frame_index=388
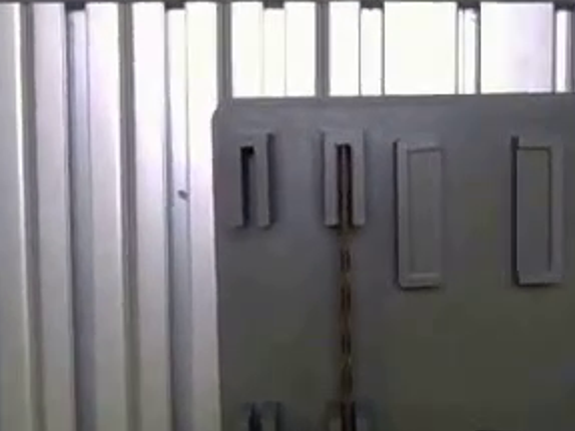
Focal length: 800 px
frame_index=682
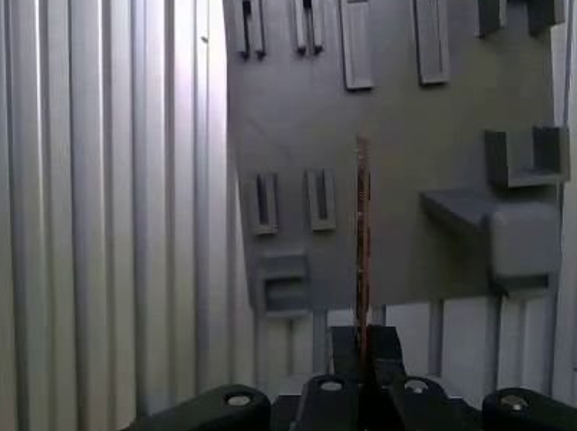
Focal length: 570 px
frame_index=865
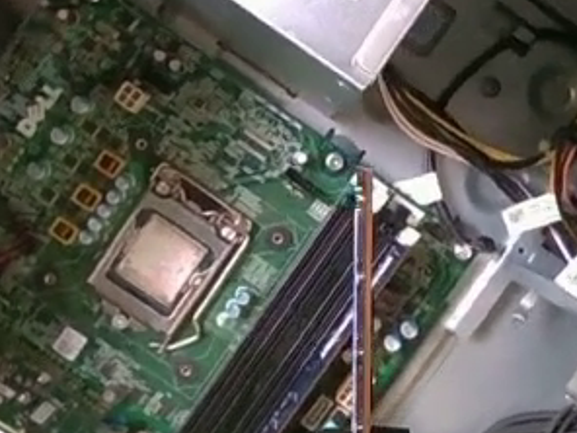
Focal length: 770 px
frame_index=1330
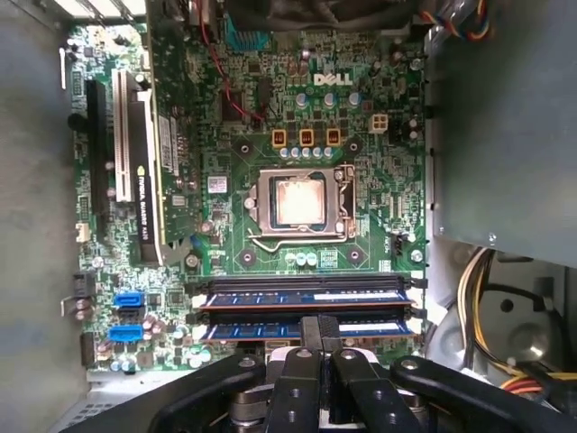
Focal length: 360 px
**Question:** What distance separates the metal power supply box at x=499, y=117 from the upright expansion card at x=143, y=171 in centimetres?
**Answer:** 17.8 cm

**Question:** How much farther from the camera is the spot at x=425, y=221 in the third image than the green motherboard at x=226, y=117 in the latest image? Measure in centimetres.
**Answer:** 11.0 cm

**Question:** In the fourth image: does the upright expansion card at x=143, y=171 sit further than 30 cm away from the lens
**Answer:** no

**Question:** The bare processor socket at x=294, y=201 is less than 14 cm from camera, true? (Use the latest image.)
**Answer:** no

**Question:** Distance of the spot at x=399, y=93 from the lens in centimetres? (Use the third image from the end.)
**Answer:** 34.9 cm

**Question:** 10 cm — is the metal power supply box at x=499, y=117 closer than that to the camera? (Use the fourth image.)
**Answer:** no

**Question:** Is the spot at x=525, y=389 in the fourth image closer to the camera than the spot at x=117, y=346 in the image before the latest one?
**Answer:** yes

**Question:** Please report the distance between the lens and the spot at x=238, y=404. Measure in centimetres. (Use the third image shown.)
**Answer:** 35.4 cm

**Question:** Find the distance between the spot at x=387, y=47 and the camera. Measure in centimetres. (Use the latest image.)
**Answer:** 24.2 cm

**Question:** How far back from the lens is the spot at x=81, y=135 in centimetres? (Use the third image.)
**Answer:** 35.1 cm

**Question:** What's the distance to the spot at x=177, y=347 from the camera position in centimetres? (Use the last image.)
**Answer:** 25.4 cm

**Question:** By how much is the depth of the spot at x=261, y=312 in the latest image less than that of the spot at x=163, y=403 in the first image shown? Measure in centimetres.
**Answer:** 9.8 cm

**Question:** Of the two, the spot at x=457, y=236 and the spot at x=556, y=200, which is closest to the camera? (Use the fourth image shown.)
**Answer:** the spot at x=556, y=200

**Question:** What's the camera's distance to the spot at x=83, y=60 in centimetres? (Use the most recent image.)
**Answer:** 24.4 cm

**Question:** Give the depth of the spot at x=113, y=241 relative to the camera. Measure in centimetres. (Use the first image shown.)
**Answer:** 32.7 cm

